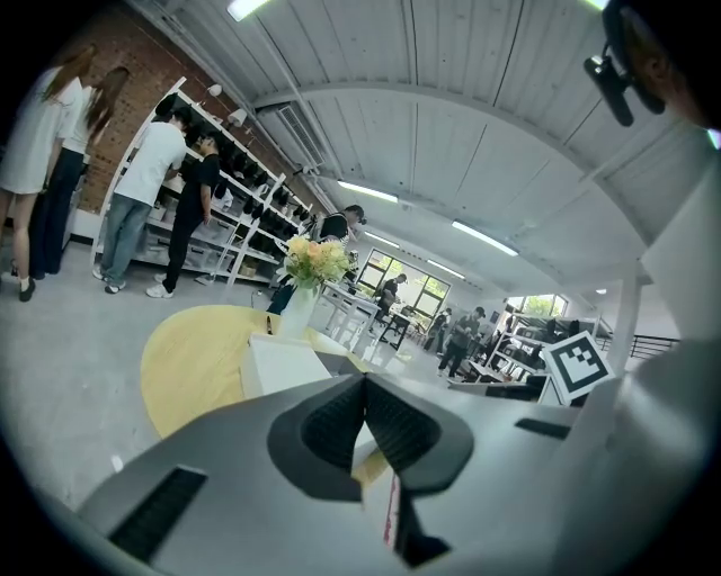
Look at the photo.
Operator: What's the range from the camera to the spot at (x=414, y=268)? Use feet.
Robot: Around 15.5ft.
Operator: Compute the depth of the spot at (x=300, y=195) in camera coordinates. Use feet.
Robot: Around 11.2ft.
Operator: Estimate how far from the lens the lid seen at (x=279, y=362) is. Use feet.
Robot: Around 0.8ft.
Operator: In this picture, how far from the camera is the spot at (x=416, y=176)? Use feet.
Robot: Around 7.5ft.
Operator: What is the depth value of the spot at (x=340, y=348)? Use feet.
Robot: Around 2.0ft.
